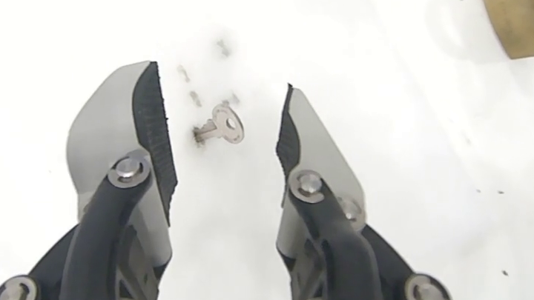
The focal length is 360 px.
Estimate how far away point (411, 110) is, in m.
0.18
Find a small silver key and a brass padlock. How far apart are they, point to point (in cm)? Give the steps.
Small silver key: pixel (225, 128), depth: about 17.5 cm
Brass padlock: pixel (529, 17), depth: about 15.6 cm
Offset in the image plane: about 14.9 cm
Depth offset = 17.5 - 15.6 = 1.9 cm
Total distance = sqrt(offset in the image plane^2 + depth offset^2) = sqrt(14.9^2 + 1.9^2) = 15.0 cm
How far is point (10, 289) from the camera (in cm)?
6.5
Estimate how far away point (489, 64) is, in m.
0.18
